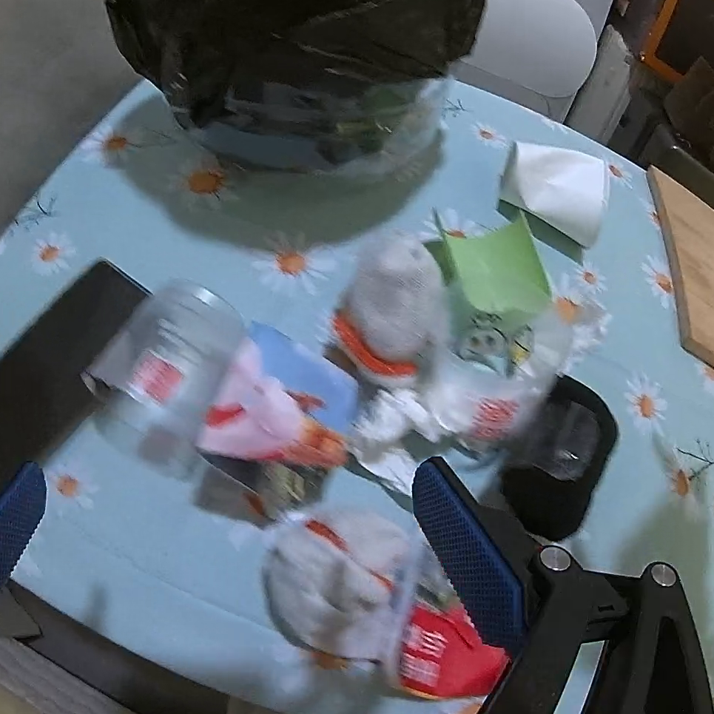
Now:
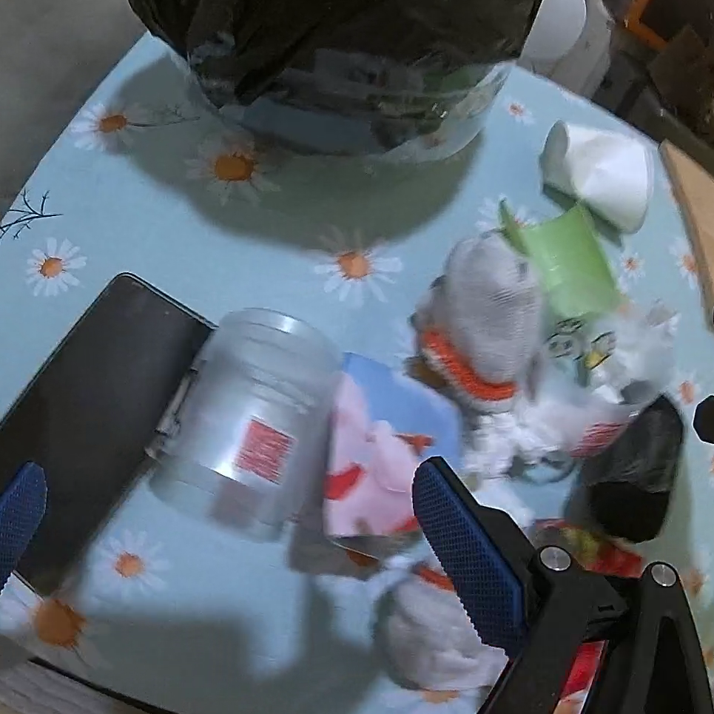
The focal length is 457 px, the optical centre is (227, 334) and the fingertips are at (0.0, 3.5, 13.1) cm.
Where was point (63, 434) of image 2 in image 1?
[35, 377]
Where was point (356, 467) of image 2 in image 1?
[239, 408]
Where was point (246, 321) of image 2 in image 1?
[173, 289]
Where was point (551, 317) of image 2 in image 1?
[463, 309]
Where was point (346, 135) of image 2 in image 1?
[295, 154]
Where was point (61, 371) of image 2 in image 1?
[42, 332]
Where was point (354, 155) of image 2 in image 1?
[304, 171]
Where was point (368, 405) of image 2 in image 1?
[262, 364]
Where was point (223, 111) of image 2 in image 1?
[191, 134]
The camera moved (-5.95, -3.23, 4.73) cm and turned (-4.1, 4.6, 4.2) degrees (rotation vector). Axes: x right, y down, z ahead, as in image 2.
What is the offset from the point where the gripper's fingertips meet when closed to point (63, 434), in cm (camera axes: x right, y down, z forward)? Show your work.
In image 1: (35, 377)
Lens distortion: small
Without the rotation = (35, 377) rotated by (4.1, -4.6, -4.2) degrees = (-6, 361)
Parallax in y = 361 − 434 = -73 px
Pixels from centre = 361 − 334 = 27 px
Depth = (focal length × move down − pixels from centre × move ahead) ÷ parallax = (457 × (-3.23) − 27 × 4.73) ÷ (-73) = (-1476.11 − 127.71) ÷ (-73) = -1603.82 ÷ (-73) = 22.0 cm
Right of the camera ≈ -8.5 cm
Down from the camera ≈ 5.2 cm
Offset = (right, down, depth) − fingertips = (-8.5, 5.2, 22.0) − (0.0, 3.5, 13.1) = (-8.5, 1.7, 8.9) cm
Between the fingers? no
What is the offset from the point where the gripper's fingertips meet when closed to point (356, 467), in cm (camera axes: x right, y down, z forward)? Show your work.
In image 1: (239, 408)
Lens distortion: small
Without the rotation = (239, 408) rotated by (4.1, -4.6, -4.2) degrees = (207, 375)
Parallax in x = 207 − 356 = -149 px
Pixels from centre = 207 − 227 = -20 px
Depth = (focal length × move right − pixels from centre × move ahead) ÷ parallax = (457 × (-5.95) − (-20) × 4.73) ÷ (-149) = (-2719.15 − (-94.6)) ÷ (-149) = -2624.55 ÷ (-149) = 17.6 cm
Right of the camera ≈ 5.3 cm
Down from the camera ≈ 5.4 cm
Offset = (right, down, depth) − fingertips = (5.3, 5.4, 17.6) − (0.0, 3.5, 13.1) = (5.3, 1.9, 4.5) cm
Between the fingers? no
